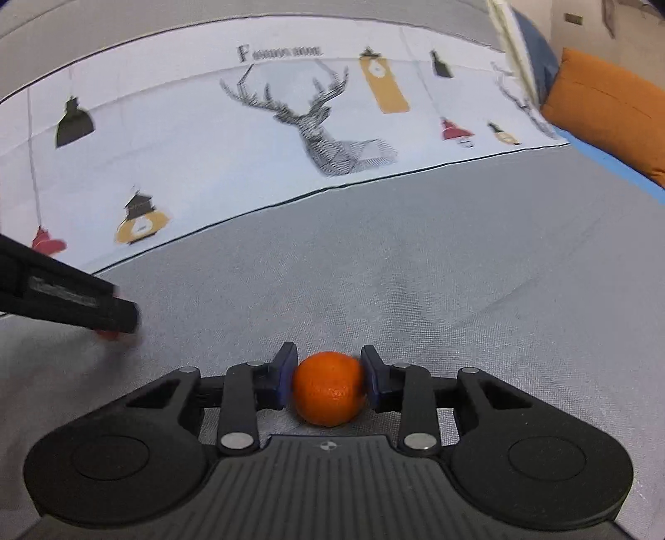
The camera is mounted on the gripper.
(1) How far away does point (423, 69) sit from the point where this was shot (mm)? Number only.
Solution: 463
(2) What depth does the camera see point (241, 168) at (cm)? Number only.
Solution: 33.9
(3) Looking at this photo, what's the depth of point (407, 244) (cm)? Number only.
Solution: 25.4
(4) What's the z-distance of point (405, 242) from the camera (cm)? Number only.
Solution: 25.5
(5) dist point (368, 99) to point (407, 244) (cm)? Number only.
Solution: 29.2
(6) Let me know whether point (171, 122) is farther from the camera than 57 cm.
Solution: no
